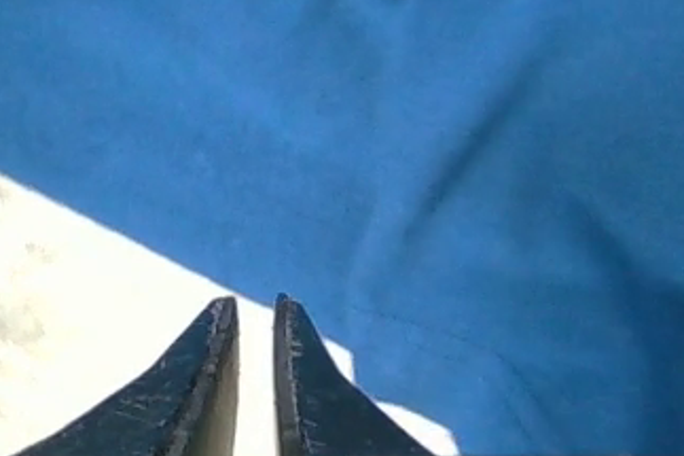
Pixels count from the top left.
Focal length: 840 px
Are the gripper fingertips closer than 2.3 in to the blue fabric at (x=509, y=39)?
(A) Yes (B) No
(B)
